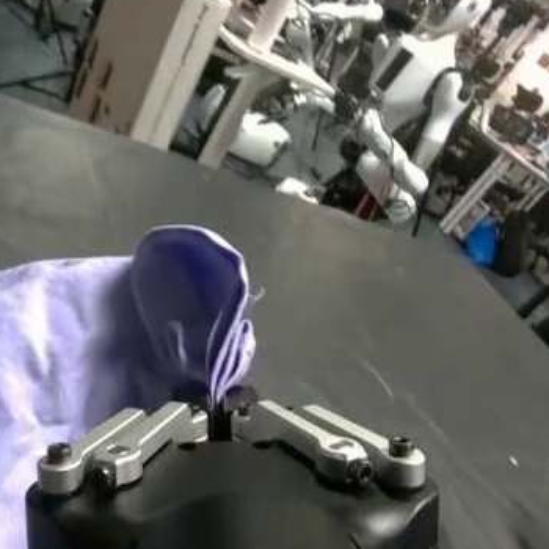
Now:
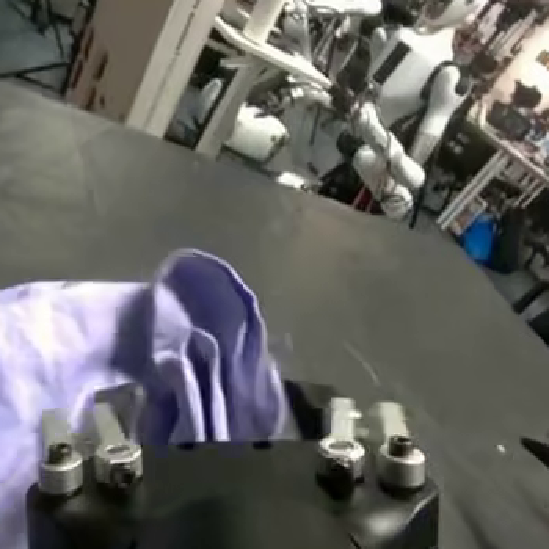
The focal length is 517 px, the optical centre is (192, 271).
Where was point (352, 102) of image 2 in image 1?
[355, 109]
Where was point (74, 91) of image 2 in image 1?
[79, 100]
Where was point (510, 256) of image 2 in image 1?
[513, 259]
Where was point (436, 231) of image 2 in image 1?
[440, 237]
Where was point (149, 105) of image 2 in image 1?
[155, 115]
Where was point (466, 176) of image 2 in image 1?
[469, 180]
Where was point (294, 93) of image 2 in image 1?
[297, 99]
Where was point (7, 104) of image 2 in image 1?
[20, 123]
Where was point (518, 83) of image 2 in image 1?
[519, 87]
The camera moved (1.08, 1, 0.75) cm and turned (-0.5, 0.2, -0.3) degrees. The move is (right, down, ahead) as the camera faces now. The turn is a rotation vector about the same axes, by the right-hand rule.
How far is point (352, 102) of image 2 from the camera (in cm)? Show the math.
Match in image 1: (355, 109)
Lens distortion: small
With the camera's turn undone = (355, 109) rotated by (0.5, -0.2, 0.3) degrees = (354, 105)
Disparity in y = 105 - 102 = 3 px, too small to triangulate
Depth: about 169.5 cm
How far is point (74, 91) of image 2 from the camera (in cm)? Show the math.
Match in image 1: (79, 100)
Lens distortion: small
With the camera's turn undone = (79, 100) rotated by (0.5, -0.2, 0.3) degrees = (78, 94)
Disparity in x = 78 - 74 = 4 px, too small to triangulate
Depth: about 187.2 cm
